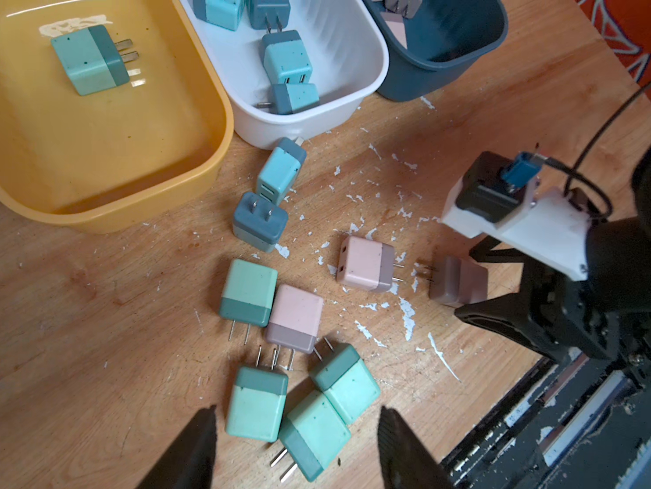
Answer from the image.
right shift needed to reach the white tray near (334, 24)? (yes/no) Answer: yes
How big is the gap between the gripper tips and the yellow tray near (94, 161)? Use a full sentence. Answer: Measured at the fingertips, my distance to the yellow tray near (94, 161) is 10.6 inches.
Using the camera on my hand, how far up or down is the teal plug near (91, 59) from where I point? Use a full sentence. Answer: In tool coordinates, the vertical delta from the gripper's pointing axis to the teal plug near (91, 59) is 4.5 inches up.
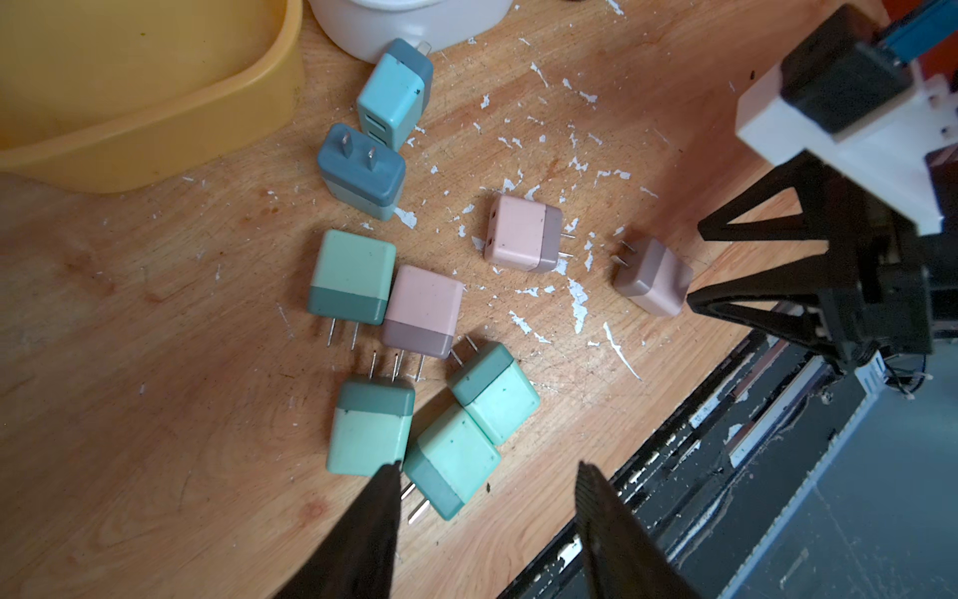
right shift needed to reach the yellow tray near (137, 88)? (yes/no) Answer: no
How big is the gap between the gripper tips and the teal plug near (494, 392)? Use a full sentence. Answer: Measured at the fingertips, my distance to the teal plug near (494, 392) is 4.2 inches.
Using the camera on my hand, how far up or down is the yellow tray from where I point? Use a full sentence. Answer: In tool coordinates, the vertical delta from the gripper's pointing axis to the yellow tray is 3.8 inches up.
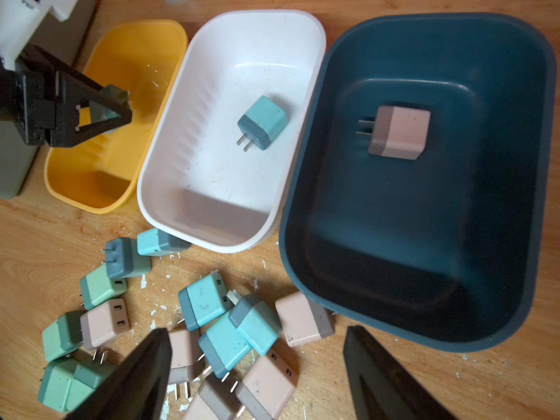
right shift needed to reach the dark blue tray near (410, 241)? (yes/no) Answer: yes
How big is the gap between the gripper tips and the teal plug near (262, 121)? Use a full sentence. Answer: Measured at the fingertips, my distance to the teal plug near (262, 121) is 8.9 inches.
